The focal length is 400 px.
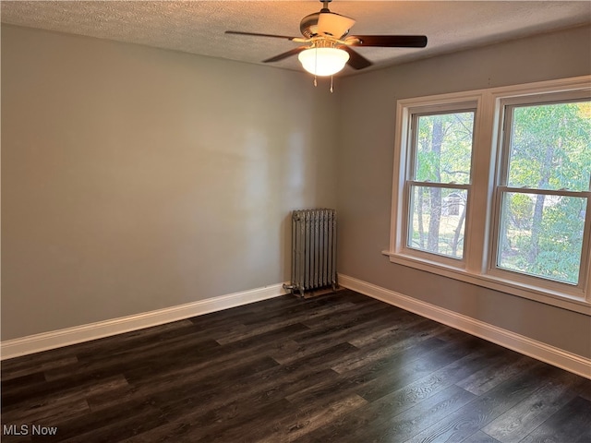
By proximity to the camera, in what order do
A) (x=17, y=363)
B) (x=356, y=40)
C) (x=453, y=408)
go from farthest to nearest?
(x=17, y=363) → (x=453, y=408) → (x=356, y=40)

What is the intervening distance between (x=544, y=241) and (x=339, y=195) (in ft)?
7.24

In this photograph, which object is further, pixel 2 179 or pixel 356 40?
pixel 2 179

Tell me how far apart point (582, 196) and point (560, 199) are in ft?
0.48

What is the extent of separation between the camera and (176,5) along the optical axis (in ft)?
7.85

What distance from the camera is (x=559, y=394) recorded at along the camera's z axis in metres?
2.65

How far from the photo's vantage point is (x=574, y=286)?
295cm

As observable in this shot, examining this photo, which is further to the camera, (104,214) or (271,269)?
(271,269)

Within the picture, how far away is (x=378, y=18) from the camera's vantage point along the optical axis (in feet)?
8.52

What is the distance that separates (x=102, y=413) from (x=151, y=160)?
1988 mm

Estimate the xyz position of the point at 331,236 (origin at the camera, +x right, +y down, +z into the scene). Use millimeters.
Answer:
(405, 174, 4570)

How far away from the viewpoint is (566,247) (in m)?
3.00

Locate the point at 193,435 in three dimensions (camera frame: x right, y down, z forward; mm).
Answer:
(-567, 1187, 2227)

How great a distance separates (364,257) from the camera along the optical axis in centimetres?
452

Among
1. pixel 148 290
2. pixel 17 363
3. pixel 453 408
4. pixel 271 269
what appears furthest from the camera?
pixel 271 269

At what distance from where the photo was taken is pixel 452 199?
371cm

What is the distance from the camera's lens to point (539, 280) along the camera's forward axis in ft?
10.3

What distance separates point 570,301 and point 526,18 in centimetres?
197

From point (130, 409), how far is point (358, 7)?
280 cm

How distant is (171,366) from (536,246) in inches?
116

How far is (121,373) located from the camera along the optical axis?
285 centimetres

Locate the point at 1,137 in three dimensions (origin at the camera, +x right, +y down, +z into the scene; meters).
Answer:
(-2.08, -0.60, 2.83)

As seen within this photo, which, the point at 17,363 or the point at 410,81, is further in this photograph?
the point at 410,81
